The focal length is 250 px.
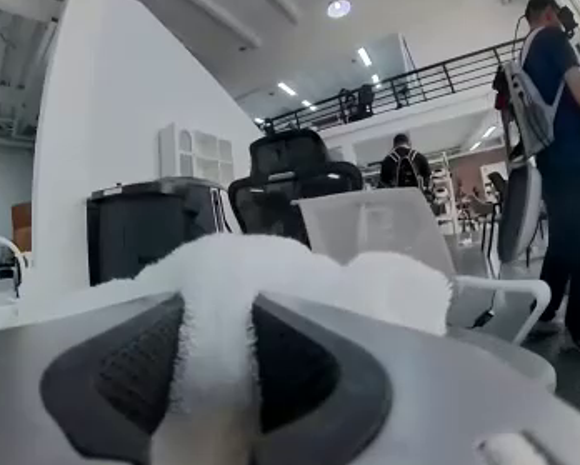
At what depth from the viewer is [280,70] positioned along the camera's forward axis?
233.40 inches

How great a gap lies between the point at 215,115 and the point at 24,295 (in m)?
3.313

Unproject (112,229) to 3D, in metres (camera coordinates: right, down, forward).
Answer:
(-0.805, 0.023, 0.984)

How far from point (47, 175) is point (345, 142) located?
5788 mm

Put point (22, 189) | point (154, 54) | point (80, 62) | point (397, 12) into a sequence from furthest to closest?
point (397, 12)
point (22, 189)
point (154, 54)
point (80, 62)

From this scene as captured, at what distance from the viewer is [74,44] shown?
772 millimetres

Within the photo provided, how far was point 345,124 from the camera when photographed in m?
5.820

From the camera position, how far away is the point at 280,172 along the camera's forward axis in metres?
0.904

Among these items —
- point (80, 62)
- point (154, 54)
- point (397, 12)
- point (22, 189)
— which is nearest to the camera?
point (80, 62)

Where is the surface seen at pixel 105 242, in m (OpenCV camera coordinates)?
(-0.860, 0.092, 1.008)

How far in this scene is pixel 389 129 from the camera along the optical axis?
5.294 meters

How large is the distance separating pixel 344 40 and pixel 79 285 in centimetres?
708.5

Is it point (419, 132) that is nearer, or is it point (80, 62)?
point (80, 62)

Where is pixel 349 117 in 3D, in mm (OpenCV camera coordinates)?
(1552, -2692, 5824)

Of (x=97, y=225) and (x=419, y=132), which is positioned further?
(x=419, y=132)

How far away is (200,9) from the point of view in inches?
157.51

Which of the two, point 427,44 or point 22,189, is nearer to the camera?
point 22,189

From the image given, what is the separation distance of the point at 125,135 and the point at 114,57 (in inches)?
34.49

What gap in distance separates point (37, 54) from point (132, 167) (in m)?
1.452

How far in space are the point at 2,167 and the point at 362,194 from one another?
4860mm

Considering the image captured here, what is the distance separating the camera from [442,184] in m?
5.570

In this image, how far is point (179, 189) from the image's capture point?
0.998m

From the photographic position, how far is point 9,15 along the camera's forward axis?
25.91 inches
